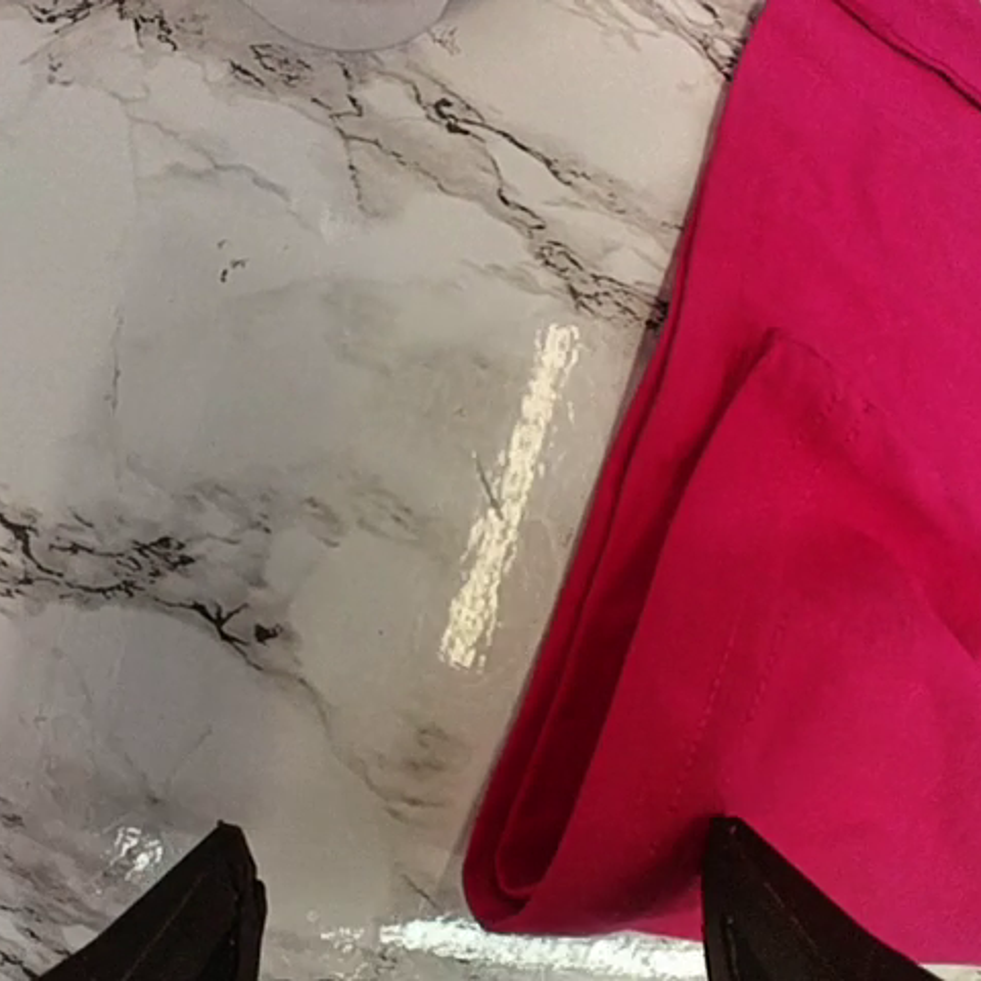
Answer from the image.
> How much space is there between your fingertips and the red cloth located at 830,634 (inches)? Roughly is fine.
Distance is 3 inches.
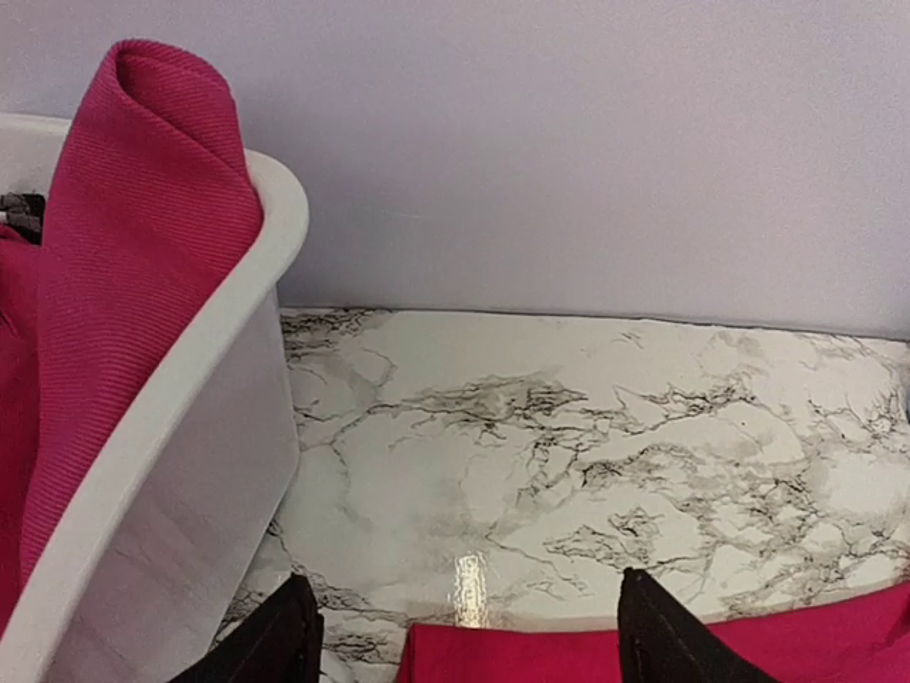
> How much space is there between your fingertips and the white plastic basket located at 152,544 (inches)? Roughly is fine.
Distance is 3 inches.
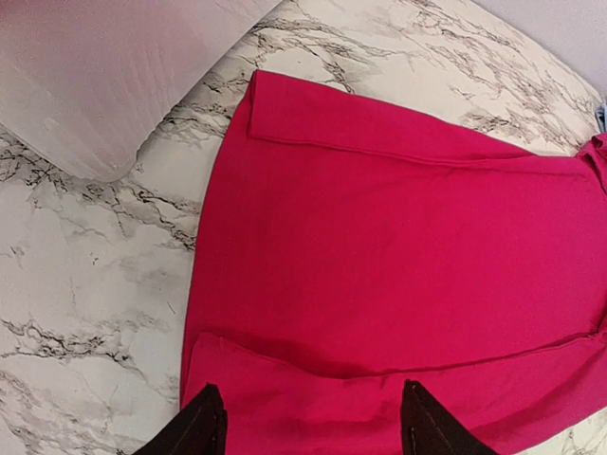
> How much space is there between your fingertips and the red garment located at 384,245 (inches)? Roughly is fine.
Distance is 5 inches.
